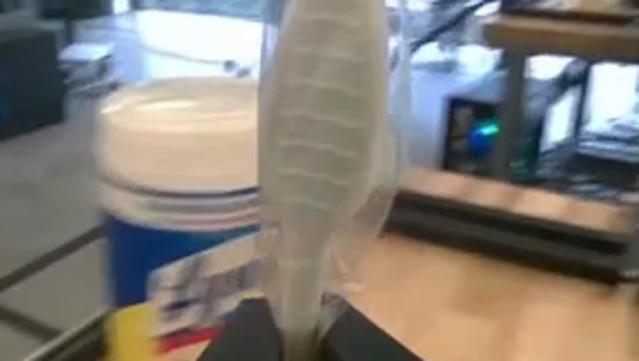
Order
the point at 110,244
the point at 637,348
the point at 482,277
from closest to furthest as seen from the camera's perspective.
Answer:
the point at 110,244 < the point at 637,348 < the point at 482,277

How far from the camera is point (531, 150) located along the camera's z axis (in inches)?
94.75

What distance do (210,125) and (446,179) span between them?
0.543 meters

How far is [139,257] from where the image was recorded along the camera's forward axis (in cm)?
34.8

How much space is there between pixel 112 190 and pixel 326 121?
283 mm

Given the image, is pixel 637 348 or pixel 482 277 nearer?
pixel 637 348

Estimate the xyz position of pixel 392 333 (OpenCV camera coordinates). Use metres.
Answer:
(0.053, 0.116, 0.553)

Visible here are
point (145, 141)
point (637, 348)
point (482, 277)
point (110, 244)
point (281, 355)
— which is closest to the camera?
point (281, 355)

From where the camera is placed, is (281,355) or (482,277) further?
(482,277)

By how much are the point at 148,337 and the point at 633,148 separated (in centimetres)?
261.0

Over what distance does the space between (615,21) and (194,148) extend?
173.2 centimetres

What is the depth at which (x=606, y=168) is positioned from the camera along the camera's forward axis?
2539 millimetres

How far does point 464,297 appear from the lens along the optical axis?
0.609m

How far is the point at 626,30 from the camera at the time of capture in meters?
1.778

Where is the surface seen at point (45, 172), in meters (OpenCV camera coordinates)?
(-1.277, -0.036, 3.227)

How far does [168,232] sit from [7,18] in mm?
3942

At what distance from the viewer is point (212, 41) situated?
5256 mm

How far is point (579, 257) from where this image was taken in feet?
2.142

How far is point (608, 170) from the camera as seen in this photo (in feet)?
8.241

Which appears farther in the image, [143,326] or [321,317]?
[143,326]

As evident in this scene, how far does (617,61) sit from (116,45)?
4.086 metres

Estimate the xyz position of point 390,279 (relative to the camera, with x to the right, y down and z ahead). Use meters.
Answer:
(0.059, 0.086, 0.632)

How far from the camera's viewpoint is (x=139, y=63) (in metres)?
4.799
